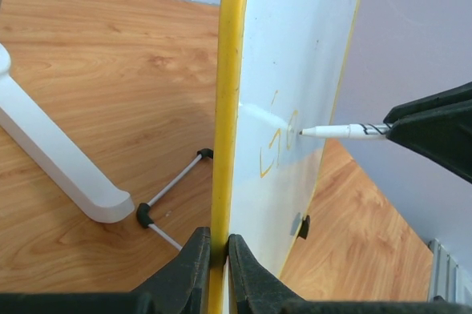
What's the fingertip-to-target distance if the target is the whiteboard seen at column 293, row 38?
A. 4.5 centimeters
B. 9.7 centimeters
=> B
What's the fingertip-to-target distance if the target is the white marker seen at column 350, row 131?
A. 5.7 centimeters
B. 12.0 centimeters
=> B
